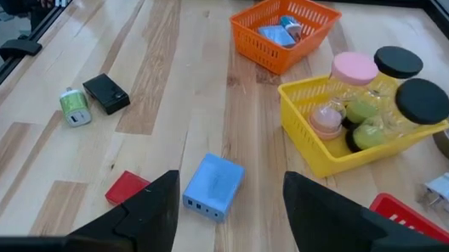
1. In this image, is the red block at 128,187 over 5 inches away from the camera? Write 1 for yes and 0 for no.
1
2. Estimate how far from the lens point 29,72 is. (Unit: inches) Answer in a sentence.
In camera coordinates, point 29,72 has a depth of 15.3 inches.
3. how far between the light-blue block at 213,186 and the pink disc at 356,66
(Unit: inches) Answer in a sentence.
The Euclidean distance from the light-blue block at 213,186 to the pink disc at 356,66 measures 7.3 inches.
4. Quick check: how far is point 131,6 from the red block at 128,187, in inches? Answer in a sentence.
distance from point 131,6 to the red block at 128,187 is roughly 16.2 inches
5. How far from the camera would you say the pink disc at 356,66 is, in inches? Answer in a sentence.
The depth at the pink disc at 356,66 is 11.3 inches.
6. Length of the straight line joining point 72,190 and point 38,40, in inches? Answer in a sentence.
Point 72,190 and point 38,40 are 12.1 inches apart.
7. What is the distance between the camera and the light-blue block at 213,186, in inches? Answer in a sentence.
The depth of the light-blue block at 213,186 is 10.5 inches.
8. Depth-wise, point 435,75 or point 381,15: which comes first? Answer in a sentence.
Weighing point 435,75 against point 381,15 for camera distance, the nearer is point 435,75.
